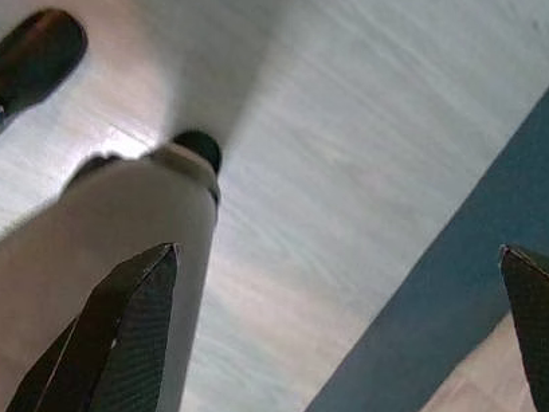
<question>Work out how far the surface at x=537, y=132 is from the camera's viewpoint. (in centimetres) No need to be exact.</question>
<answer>63 centimetres</answer>
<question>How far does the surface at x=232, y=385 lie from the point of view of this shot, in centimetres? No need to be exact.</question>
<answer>67 centimetres</answer>
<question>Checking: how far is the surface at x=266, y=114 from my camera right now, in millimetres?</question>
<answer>599 millimetres</answer>
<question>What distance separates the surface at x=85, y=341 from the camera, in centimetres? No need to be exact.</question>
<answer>8 centimetres</answer>
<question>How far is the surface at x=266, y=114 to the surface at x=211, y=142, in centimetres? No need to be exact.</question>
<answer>7 centimetres</answer>
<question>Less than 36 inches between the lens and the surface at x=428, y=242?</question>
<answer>Yes</answer>
